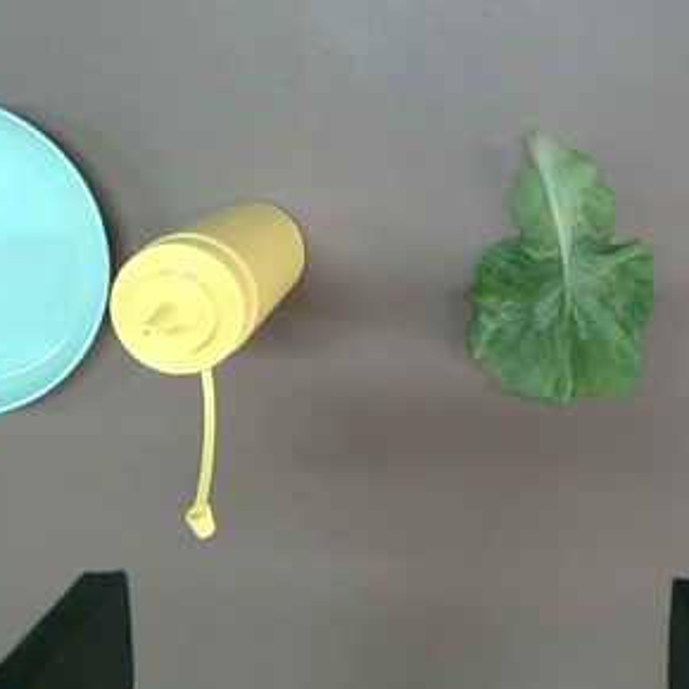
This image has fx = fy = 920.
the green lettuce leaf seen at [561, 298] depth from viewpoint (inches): 22.2
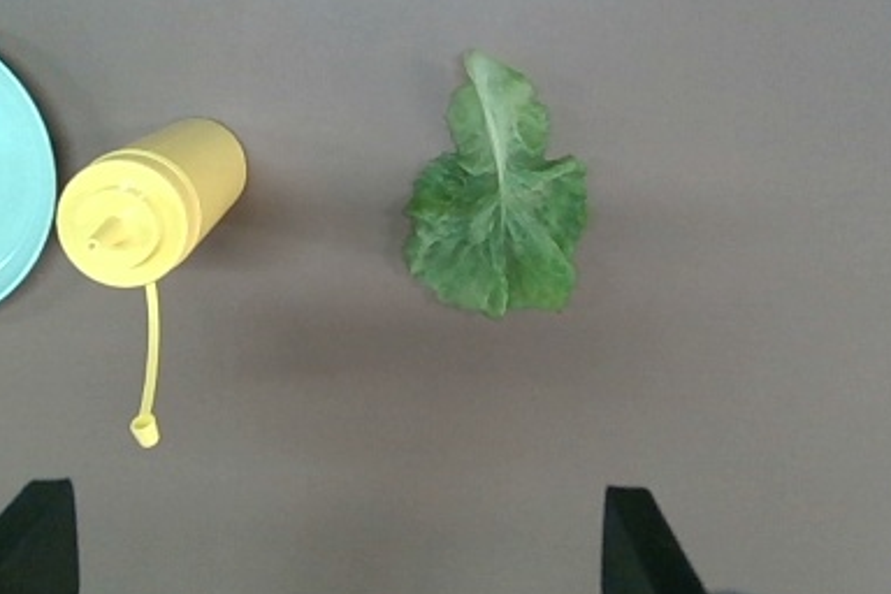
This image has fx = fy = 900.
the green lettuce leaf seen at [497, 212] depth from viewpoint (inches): 22.2
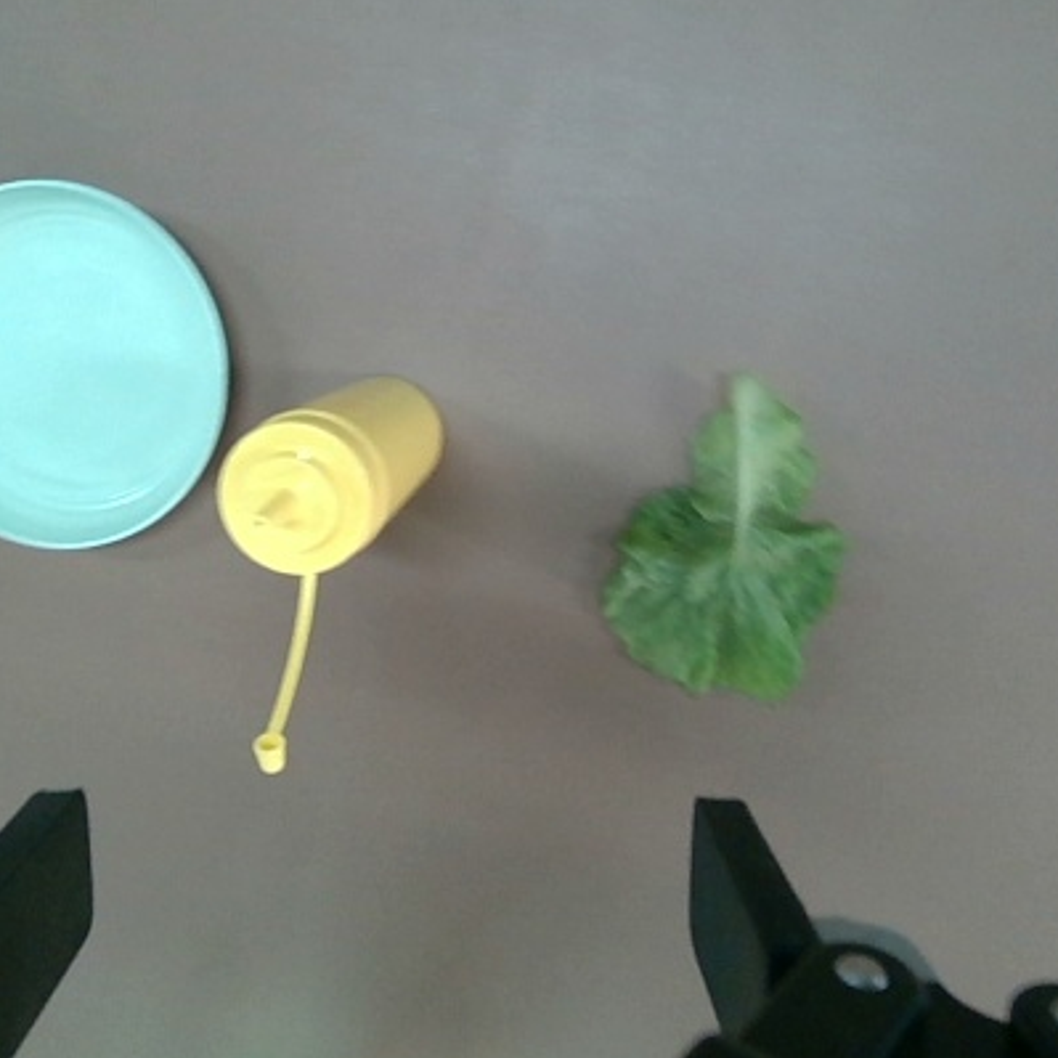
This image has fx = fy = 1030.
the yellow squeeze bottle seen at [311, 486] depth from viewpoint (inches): 15.2
